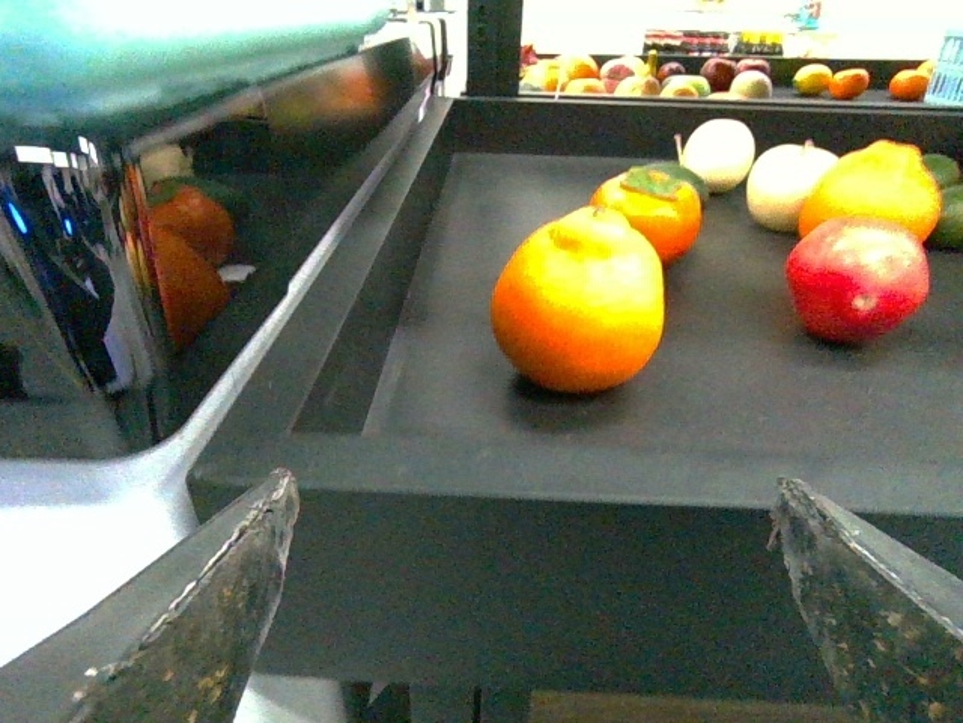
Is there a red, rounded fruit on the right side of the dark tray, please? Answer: Yes, there is.
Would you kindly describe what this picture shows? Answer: A gripper's two jaws are in front of a dark tray holding assorted fruit, with more fruit on a shelf in the background.
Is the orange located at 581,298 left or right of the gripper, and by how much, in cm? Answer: Roughly 3.7 cm to the right for the orange located at 581,298.
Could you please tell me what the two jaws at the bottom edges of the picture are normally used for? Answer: They are normally used for gripping and picking up objects.
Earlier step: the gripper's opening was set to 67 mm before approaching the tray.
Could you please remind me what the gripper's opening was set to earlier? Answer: The gripper's opening was set to 67 mm.
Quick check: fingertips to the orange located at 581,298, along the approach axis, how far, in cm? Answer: 17.3 cm or so.
